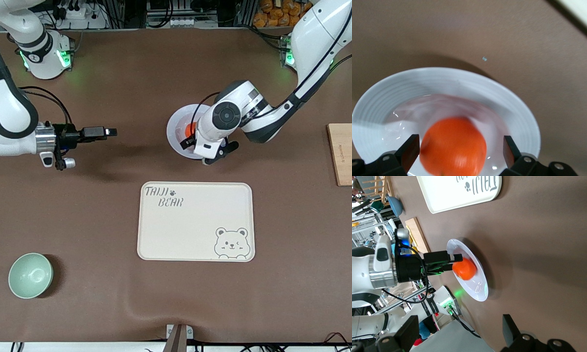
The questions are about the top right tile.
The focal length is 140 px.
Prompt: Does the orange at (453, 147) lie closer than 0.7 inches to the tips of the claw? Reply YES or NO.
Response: NO

